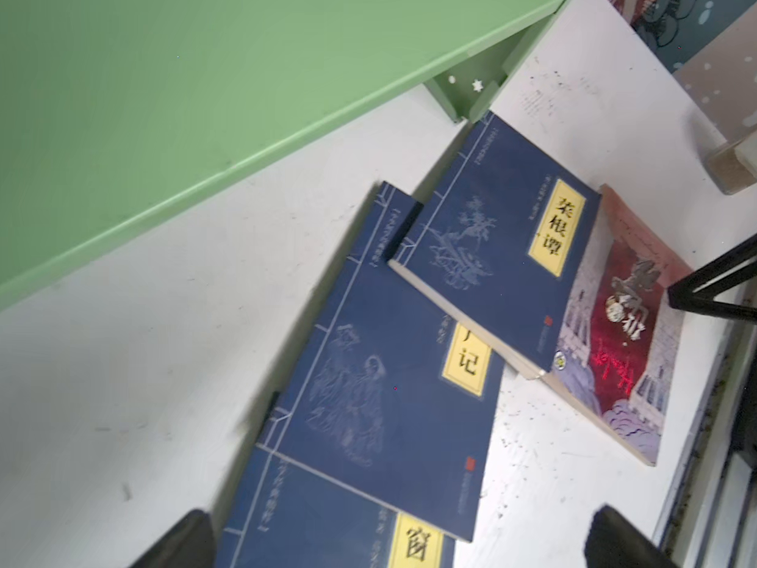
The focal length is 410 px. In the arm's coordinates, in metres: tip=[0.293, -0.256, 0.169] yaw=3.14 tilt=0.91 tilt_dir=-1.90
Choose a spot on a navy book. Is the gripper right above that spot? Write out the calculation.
Navy book: pixel (493, 245)
Spot straight below the gripper: (298, 493)
Error right in the picture ≈ 0.128 m
Error up in the picture ≈ 0.154 m
Picture right, in the arm's axes = (cos(yaw), sin(yaw)) = (cos(3.14), sin(3.14)) = (-1.000, 0.002)
Picture up, in the arm's axes = (-sin(yaw), cos(yaw)) = (-0.002, -1.000)
Move = error right · picture right + error up · picture up = 0.128 · (-1.000, 0.002) + 0.154 · (-0.002, -1.000) = (-0.128, -0.154) m
New position = tip + move = (0.293, -0.256) + (-0.128, -0.154) = (0.165, -0.410) m
Length of the move = √((-0.128)² + (-0.154)²) = 0.200 m
Lined up (within 0.02 m)? 0.200 ≥ 0.02, so no
